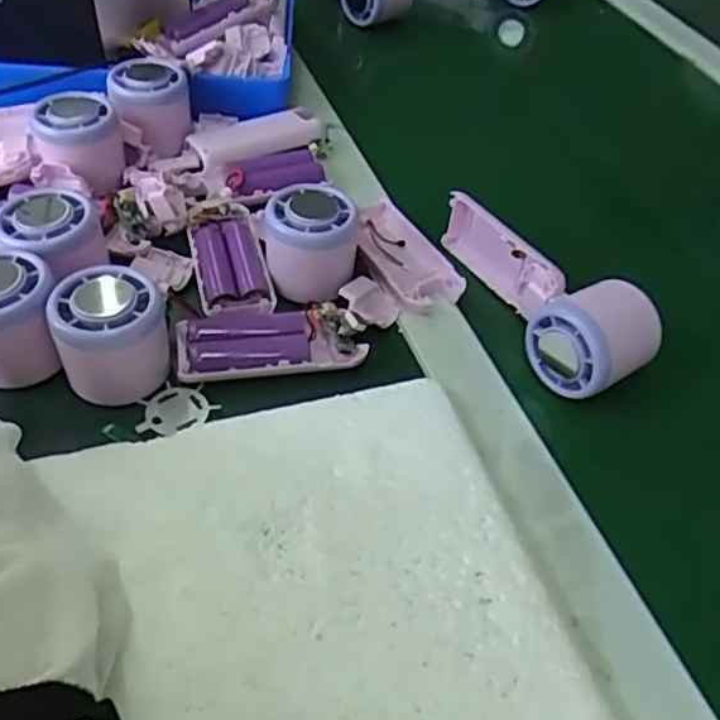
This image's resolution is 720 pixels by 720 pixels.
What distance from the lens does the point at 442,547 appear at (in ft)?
1.108

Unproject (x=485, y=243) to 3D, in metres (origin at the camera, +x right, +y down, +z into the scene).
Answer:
(0.082, -0.076, 0.482)

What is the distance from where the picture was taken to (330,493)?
35.7 cm

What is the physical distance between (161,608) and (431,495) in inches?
5.23

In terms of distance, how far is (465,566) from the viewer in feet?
1.092

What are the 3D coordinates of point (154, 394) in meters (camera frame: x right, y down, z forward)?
(-0.111, 0.019, 0.400)

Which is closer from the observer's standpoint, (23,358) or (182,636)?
(182,636)

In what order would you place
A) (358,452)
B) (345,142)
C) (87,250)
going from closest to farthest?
(358,452) → (87,250) → (345,142)

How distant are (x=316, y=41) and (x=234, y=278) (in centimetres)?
46.9

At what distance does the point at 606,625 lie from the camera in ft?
1.086

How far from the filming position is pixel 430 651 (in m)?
0.308

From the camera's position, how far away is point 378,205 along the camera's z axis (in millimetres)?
509

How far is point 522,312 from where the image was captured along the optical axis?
0.463 m

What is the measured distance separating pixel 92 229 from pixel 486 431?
24.9 cm

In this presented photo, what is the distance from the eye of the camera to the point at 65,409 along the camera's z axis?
1.265 ft

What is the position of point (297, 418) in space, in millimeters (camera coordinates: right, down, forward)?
(-33, 31, 387)

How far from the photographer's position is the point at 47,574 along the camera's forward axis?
0.254 metres

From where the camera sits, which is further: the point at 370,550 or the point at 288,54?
the point at 288,54

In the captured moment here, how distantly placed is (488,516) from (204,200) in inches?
11.50

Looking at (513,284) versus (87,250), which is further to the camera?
(513,284)

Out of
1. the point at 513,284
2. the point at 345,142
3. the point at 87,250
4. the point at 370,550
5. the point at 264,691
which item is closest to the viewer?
the point at 264,691

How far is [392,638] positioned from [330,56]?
65.9 cm

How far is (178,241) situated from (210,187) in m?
0.065
